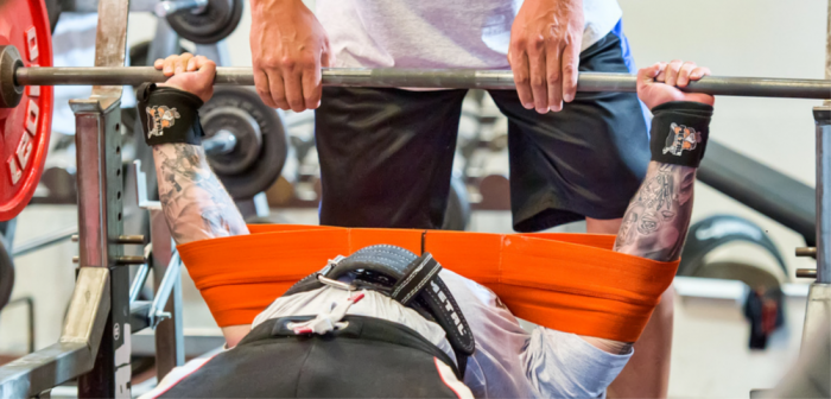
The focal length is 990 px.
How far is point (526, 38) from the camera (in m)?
1.427
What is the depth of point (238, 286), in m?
1.449
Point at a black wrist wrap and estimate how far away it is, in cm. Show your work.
Pixel: (169, 115)
Endpoints: (137, 94), (201, 137)
Span in the image = √((201 - 137)² + (137 - 94)²) = 77 px
Actual span ≈ 11.7 cm
Distance = focal length × actual span / span in the image = 990 × 11.7 / 77 = 150.4 cm
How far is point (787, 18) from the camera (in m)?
2.715
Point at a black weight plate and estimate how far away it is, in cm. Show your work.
Pixel: (268, 146)
Endpoints: (240, 87), (262, 190)
Span in the image = √((262 - 240)² + (190 - 87)²) = 105 px
Actual span ≈ 26.5 cm
Distance = focal length × actual span / span in the image = 990 × 26.5 / 105 = 249.9 cm
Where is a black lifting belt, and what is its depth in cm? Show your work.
Pixel: (404, 287)
Endpoints: (342, 259), (473, 335)
Span in the image = √((473 - 342)² + (335 - 259)²) = 151 px
Actual span ≈ 19.1 cm
Distance = focal length × actual span / span in the image = 990 × 19.1 / 151 = 125.2 cm
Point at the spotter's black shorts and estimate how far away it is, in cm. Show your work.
Pixel: (420, 152)
Endpoints: (321, 162), (648, 140)
Span in the image = √((648 - 321)² + (162 - 140)²) = 328 px
Actual span ≈ 56.6 cm
Distance = focal length × actual span / span in the image = 990 × 56.6 / 328 = 170.8 cm
